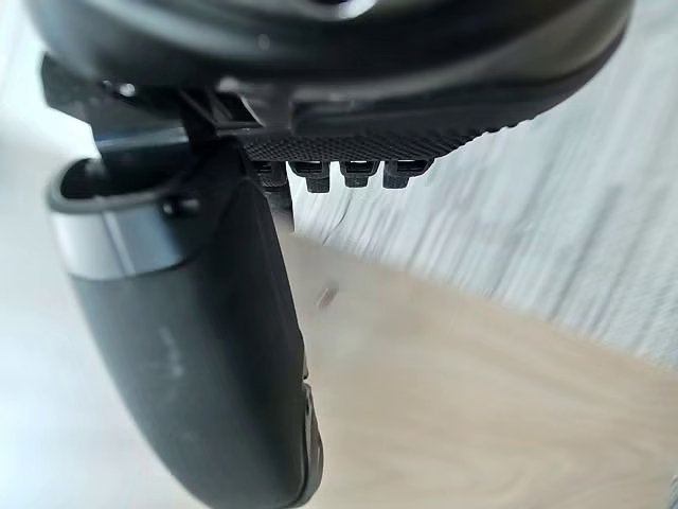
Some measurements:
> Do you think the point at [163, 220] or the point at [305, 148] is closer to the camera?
point at [163, 220]
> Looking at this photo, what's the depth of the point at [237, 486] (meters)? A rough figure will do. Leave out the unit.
0.07
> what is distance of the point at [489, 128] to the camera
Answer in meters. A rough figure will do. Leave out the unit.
0.07
